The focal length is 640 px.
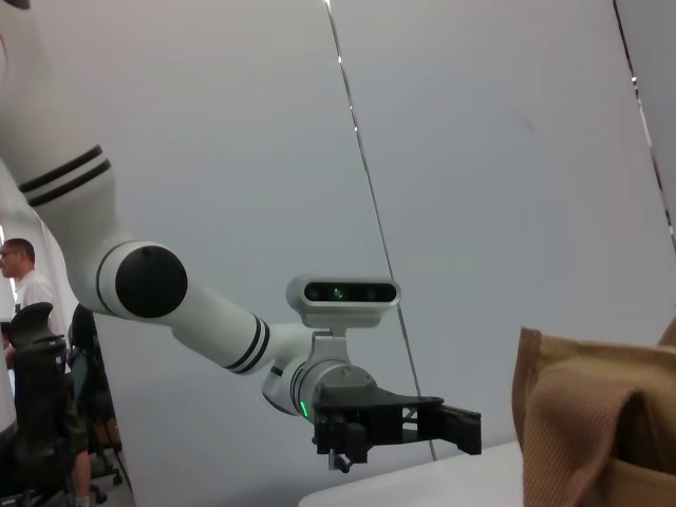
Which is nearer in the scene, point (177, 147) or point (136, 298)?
point (136, 298)

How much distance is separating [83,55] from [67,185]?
42.2 cm

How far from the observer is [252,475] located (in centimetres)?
84.6

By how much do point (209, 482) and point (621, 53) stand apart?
843 mm

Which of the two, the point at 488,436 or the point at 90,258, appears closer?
the point at 90,258

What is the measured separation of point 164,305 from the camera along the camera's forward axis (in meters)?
0.52

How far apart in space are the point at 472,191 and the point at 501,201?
0.04m

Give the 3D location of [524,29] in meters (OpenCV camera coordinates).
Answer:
(0.259, -0.327, 0.933)

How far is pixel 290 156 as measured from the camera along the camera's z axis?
87.2 cm

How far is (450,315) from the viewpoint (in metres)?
0.91

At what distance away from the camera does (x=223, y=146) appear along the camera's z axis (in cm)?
85.6

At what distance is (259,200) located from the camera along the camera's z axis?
0.86 m

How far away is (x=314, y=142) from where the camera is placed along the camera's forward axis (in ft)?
2.88

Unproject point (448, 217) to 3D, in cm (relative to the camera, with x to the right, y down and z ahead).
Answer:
(14.7, -5.4, 91.2)

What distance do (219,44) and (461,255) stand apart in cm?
43.9

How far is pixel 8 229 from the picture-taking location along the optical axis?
2385mm

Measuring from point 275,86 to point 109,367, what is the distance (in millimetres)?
426

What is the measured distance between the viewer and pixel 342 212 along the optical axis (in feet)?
2.90

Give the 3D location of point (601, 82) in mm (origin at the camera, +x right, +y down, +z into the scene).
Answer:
(378, -254, 952)

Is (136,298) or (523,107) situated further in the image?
(523,107)

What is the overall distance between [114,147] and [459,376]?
22.15 inches
